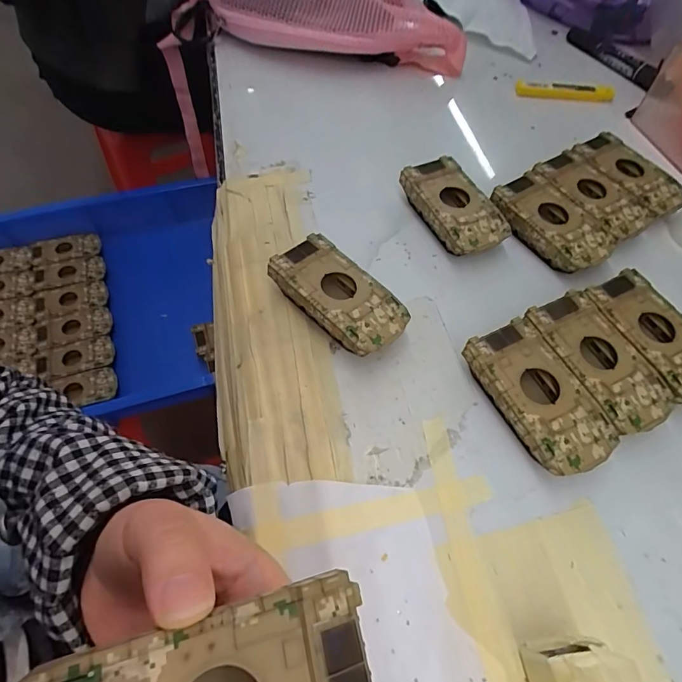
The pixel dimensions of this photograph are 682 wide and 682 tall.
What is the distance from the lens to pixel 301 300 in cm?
29.3

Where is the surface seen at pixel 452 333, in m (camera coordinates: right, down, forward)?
(0.081, -0.006, 0.314)

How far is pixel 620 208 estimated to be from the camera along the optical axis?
1.161ft

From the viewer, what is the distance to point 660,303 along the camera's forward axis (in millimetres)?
304

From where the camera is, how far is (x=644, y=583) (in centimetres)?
23.7

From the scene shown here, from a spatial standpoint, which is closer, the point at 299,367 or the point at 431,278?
the point at 299,367

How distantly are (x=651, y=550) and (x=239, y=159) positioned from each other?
1.380 feet

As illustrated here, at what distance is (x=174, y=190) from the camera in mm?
685

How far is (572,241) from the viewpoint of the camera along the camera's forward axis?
331 millimetres

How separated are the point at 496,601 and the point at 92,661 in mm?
194

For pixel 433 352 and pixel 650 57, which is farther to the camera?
pixel 650 57

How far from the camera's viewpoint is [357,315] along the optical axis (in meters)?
0.283

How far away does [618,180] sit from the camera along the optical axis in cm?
36.9

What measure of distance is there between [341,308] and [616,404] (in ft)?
0.585

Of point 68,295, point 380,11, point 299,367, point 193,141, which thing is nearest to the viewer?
point 299,367

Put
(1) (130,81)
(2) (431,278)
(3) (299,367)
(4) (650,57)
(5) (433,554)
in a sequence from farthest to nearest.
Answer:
(1) (130,81)
(4) (650,57)
(2) (431,278)
(3) (299,367)
(5) (433,554)

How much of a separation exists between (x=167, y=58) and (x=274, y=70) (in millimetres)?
252

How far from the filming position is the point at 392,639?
217 millimetres

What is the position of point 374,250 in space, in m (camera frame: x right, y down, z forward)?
(0.027, -0.073, 0.350)

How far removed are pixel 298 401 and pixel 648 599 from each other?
0.220 m

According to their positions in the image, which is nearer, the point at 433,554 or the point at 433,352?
the point at 433,554

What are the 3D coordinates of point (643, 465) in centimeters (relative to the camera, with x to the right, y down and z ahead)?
(18.4, 7.5, 26.4)

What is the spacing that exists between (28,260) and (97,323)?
16.7 cm
